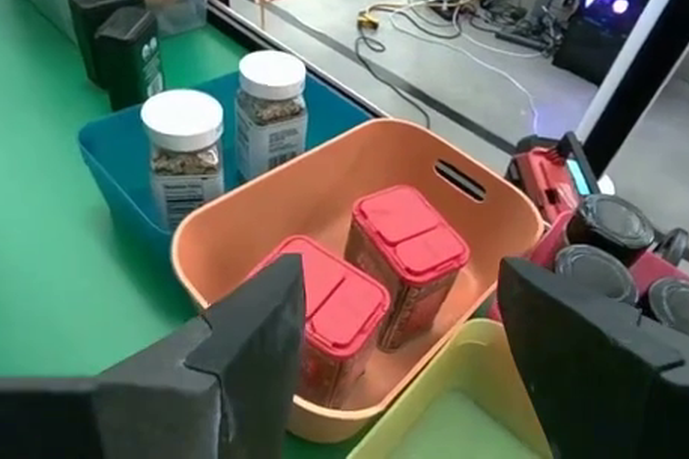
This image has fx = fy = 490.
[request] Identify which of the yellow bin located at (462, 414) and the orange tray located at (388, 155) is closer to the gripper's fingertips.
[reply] yellow bin
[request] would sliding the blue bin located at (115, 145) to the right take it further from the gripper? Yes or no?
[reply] No.
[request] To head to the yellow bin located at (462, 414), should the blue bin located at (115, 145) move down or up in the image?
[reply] down
